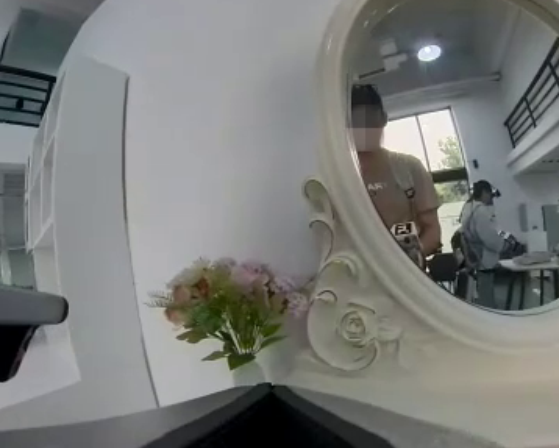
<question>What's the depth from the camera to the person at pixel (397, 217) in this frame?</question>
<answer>317 millimetres.</answer>
